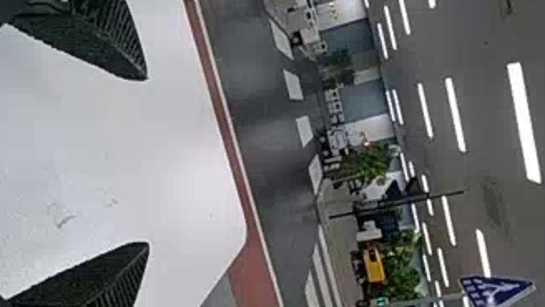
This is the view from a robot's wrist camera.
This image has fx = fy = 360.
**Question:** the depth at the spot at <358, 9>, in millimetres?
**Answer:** 12242mm

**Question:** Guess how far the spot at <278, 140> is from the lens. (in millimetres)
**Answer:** 4898mm

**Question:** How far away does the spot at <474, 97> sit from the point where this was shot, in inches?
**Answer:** 195.5in

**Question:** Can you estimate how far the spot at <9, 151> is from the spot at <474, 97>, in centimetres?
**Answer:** 567.4cm

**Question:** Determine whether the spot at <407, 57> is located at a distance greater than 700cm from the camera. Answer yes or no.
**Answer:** yes

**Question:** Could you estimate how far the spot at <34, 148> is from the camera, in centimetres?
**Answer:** 23.9cm

